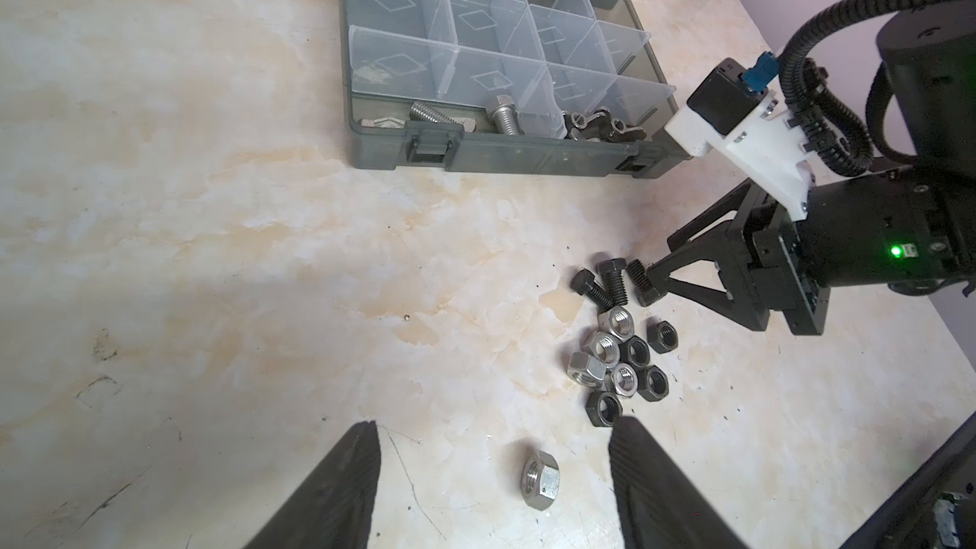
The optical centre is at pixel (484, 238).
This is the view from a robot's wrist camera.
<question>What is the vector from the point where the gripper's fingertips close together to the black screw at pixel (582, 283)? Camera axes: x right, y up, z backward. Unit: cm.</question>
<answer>(6.9, 1.2, -18.9)</answer>
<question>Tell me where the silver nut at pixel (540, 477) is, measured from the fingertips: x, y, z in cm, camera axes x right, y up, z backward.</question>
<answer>(2.8, -7.9, -11.7)</answer>
